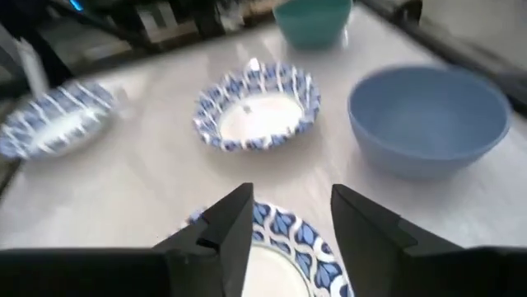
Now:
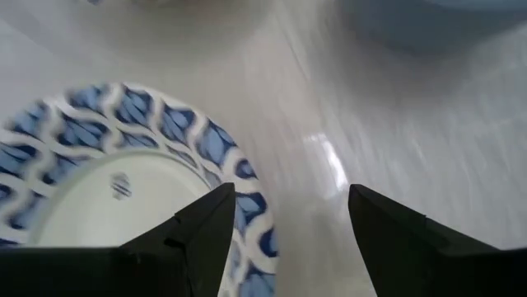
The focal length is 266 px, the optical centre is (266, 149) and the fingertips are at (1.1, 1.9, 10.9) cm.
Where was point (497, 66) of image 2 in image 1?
[478, 187]
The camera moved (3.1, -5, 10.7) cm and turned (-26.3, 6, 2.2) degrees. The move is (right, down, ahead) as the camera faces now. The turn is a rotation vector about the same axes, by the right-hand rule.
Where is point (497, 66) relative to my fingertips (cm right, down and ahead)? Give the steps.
Same point in image 1: (478, 187)
Lens distortion: small
Without the rotation = (478, 187) rotated by (26.3, -6, -2.2) degrees = (443, 56)
Shift in x = 443 - 497 = -54 px
Pixels from centre = 443 - 266 = 177 px
Depth = (focal length × move right - pixels from centre × move ahead) / shift = (266 × 3.1 - 177 × 10.7) / (-54) = (824.6 - 1893.9) / (-54) = -1069.3 / (-54) = 19.8 cm
Right of the camera ≈ 17.5 cm
Down from the camera ≈ -6.3 cm
Offset = (right, down, depth) - fingertips = (17.5, -6.3, 19.8) - (1.1, 1.9, 10.9) = (16.4, -8.2, 8.9) cm
If I closed now, would that point be between the fingertips? no
